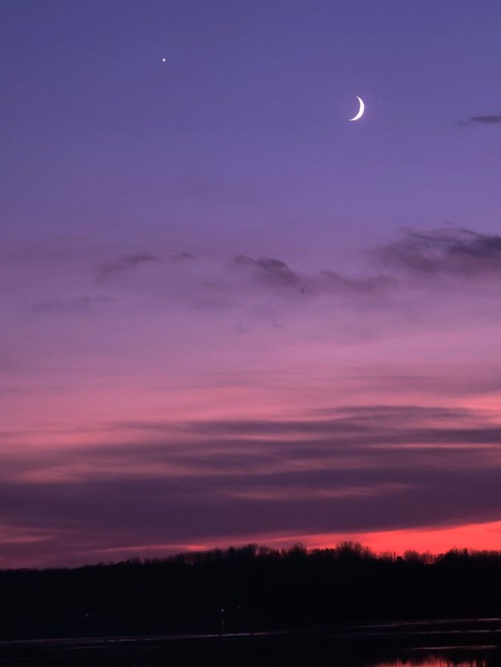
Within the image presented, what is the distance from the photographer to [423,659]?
79.0 meters

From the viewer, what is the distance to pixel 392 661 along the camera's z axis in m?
78.8

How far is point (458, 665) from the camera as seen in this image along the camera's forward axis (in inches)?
2647

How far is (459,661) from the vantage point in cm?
7134

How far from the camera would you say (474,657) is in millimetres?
73331

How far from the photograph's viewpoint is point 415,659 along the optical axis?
7952 centimetres
